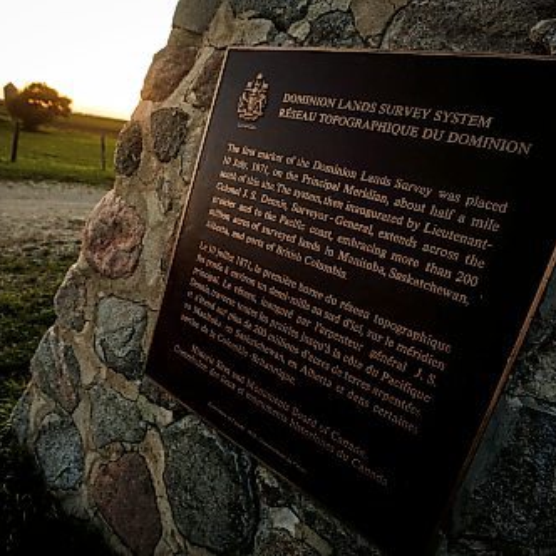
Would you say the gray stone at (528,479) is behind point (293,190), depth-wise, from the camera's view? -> No.
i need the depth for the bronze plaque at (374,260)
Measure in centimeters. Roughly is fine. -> 88
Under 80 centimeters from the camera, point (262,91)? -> No.
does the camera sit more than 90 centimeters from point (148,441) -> Yes.
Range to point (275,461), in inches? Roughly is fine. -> 39
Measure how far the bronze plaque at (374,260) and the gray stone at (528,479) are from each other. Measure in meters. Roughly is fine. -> 0.37
